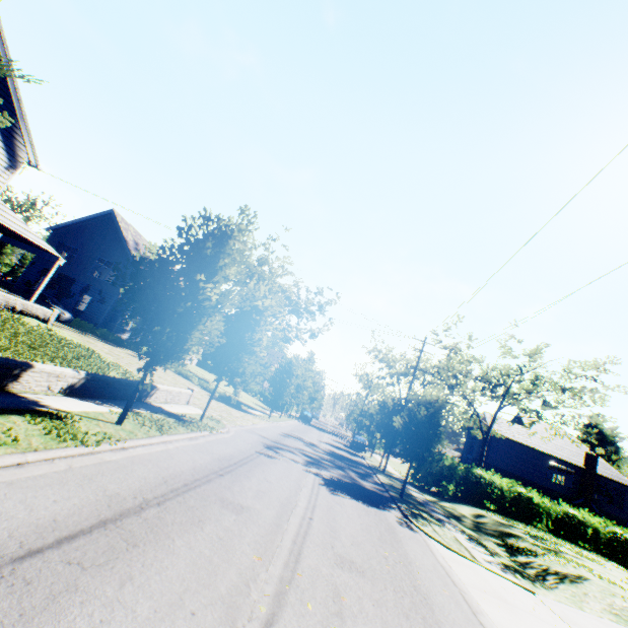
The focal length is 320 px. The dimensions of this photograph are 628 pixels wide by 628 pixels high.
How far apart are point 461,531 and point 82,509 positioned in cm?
1646

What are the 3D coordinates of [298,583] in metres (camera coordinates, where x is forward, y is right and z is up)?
(5.33, -0.25, -4.38)

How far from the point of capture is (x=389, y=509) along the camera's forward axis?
13.9 metres

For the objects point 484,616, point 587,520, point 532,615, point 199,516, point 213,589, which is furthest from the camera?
point 587,520

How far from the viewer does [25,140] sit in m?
15.9

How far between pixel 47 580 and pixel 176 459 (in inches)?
223

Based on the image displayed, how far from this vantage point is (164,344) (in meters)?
9.36

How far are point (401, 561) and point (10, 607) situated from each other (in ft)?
26.6

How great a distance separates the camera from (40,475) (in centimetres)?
533

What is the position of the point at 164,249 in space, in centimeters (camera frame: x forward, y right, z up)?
(983, -453, 197)

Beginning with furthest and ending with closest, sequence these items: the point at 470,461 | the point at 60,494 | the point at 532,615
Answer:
the point at 470,461
the point at 532,615
the point at 60,494

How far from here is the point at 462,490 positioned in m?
27.5

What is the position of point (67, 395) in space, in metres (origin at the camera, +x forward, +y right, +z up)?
(10.12, -7.67, -2.52)

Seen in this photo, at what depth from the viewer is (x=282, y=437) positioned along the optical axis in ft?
72.8

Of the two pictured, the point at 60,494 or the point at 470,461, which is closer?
the point at 60,494

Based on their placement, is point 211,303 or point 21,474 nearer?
point 21,474

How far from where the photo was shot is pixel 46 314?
67.0 ft

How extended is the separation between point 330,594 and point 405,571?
131 inches

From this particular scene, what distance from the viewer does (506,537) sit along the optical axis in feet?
59.4

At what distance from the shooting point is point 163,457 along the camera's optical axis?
28.3ft

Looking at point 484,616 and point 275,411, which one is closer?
point 484,616

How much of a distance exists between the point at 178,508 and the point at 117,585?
8.17 ft

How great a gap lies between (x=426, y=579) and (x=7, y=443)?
9.17 meters
